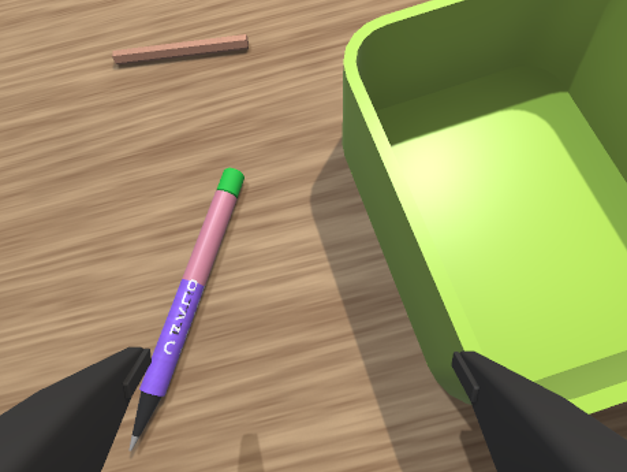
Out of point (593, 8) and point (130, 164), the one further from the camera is point (130, 164).
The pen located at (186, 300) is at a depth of 0.180 metres.
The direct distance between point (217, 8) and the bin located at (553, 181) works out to 0.212 metres.
